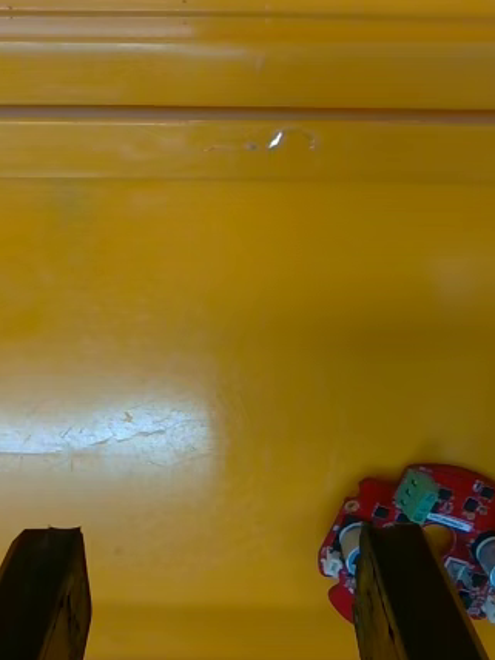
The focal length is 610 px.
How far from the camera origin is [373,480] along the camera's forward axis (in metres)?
0.27

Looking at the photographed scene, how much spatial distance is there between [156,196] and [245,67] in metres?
0.09

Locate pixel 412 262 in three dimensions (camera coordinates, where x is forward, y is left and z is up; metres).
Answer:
(0.225, -0.061, 0.025)

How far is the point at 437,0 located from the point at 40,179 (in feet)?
0.44

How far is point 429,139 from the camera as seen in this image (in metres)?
0.14

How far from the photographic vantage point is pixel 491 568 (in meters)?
0.27

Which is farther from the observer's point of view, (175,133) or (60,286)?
(60,286)

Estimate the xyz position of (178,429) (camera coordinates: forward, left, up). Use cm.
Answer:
(25.8, 2.9, -4.1)

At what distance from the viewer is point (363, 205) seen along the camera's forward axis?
0.21 m

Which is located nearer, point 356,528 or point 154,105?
point 154,105

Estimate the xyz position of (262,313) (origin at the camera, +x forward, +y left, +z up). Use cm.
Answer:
(23.3, -0.6, 0.6)

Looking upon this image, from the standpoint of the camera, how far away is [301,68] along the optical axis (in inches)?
5.20

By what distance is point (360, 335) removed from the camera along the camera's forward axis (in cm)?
23.9

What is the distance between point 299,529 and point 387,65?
0.21m

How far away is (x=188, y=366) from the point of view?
0.800 feet

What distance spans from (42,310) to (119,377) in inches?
1.59

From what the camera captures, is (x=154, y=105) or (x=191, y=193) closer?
(x=154, y=105)

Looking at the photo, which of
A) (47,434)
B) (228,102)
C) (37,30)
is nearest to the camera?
(228,102)

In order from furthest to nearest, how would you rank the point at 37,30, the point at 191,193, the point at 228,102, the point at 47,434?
the point at 47,434, the point at 191,193, the point at 37,30, the point at 228,102

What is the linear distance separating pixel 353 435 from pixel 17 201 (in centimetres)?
16.3

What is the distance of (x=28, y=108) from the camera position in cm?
13.7

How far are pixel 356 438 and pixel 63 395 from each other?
0.12m

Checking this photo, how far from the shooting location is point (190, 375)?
0.25 metres
